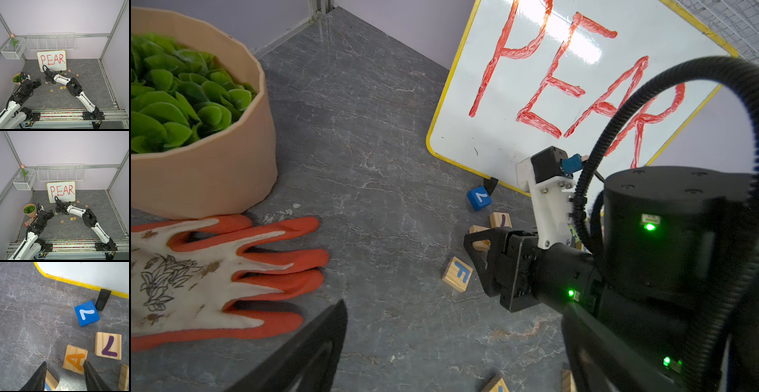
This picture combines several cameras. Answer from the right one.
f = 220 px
[request] On which side, left or right, of the fingers is the glove at pixel <216, 279>? Use a full sentence.
[reply] From the hand's current position, the glove at pixel <216, 279> is to the left.
[request] How far forward along the gripper's pointing direction does the glove at pixel <216, 279> sit relative to the gripper's fingertips, in centimeters? Use a full sentence.
[reply] Counting only the direction the gripper points, the glove at pixel <216, 279> is ahead of the jaw tips by 7.7 cm.
